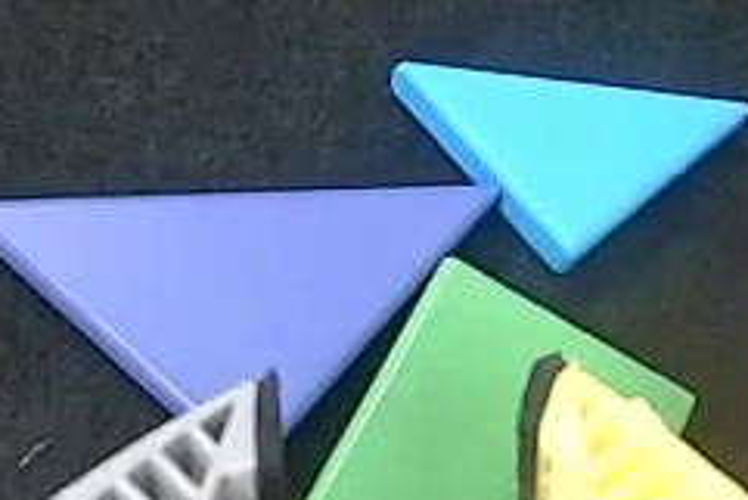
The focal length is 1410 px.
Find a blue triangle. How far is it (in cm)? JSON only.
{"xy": [578, 153], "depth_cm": 18.3}
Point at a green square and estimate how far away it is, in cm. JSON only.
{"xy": [420, 486], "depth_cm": 16.4}
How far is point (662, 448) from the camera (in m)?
0.12
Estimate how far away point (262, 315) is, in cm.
17.3
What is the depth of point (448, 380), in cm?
16.9
